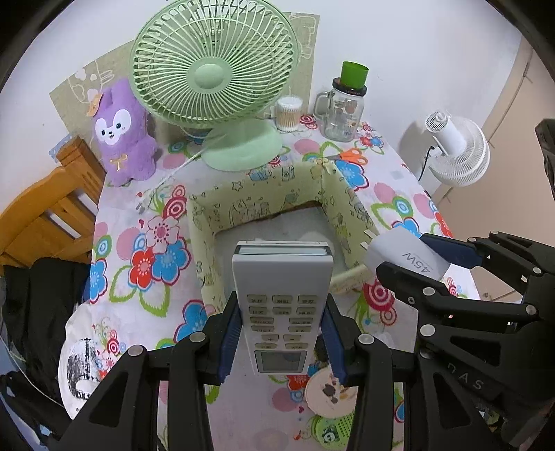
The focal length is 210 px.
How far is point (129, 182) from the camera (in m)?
0.378
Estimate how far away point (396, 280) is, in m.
0.118
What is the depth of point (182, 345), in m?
0.070
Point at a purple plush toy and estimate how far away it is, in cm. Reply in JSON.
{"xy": [128, 149], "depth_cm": 30.6}
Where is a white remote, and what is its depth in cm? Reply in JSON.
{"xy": [282, 279], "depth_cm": 9.4}
